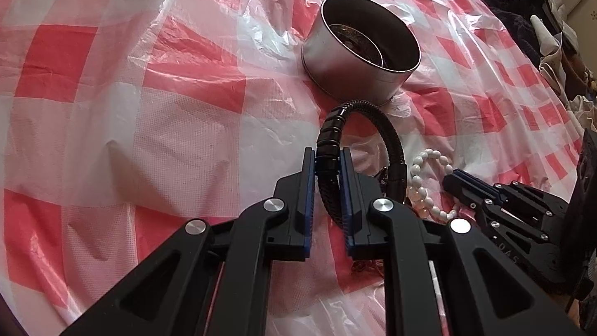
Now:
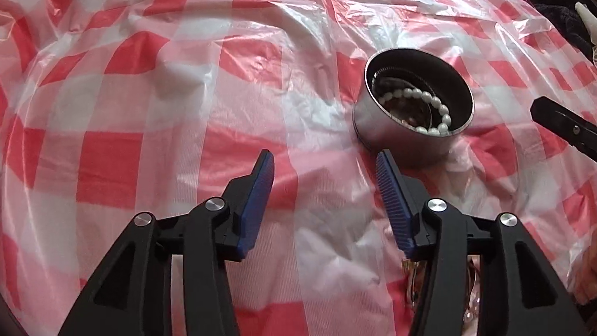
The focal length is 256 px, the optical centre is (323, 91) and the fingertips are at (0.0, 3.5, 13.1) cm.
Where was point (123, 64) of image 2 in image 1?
out of view
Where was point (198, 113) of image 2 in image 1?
[159, 6]
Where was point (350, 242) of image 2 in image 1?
[296, 155]
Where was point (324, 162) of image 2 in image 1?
[272, 76]
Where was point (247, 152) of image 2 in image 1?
[199, 51]
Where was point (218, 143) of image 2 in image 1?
[173, 35]
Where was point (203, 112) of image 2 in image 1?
[163, 6]
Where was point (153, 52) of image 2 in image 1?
out of view
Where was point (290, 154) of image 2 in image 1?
[239, 63]
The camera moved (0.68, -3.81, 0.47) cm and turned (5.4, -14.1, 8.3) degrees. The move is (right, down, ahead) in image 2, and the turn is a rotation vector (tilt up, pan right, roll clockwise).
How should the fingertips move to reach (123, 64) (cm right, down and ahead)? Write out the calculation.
Same point in image 1: out of view, so can't triangulate
Estimated depth ≈ 16.9 cm
Right of the camera ≈ -17.2 cm
Down from the camera ≈ -2.3 cm
Offset = (right, down, depth) − fingertips = (-17.2, -2.3, 16.9) − (0.0, 3.5, 13.1) = (-17.2, -5.8, 3.8) cm
Is that point where the fingertips would close? no
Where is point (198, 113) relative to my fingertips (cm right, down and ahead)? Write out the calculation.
Same point in image 1: (159, 6)
Lens distortion: too large to triangulate
Estimated depth ≈ 14.4 cm
Right of the camera ≈ -7.7 cm
Down from the camera ≈ 1.4 cm
Offset = (right, down, depth) − fingertips = (-7.7, 1.4, 14.4) − (0.0, 3.5, 13.1) = (-7.7, -2.1, 1.3) cm
Is that point where the fingertips would close? no
